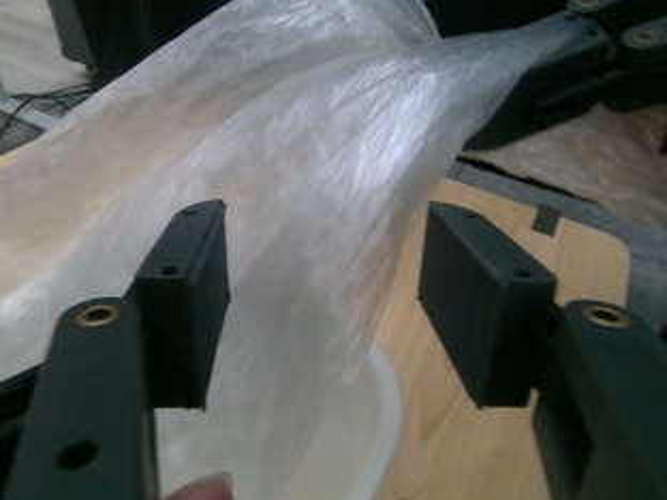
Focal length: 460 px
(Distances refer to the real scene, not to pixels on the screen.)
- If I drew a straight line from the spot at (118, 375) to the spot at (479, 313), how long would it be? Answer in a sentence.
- They're about 5.9 cm apart.
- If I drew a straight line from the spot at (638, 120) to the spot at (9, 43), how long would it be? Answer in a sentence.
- They're about 272.9 cm apart.
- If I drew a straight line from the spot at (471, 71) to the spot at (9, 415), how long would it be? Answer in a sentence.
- They're about 14.4 cm apart.
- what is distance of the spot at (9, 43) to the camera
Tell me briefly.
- Estimated at 210.2 cm.
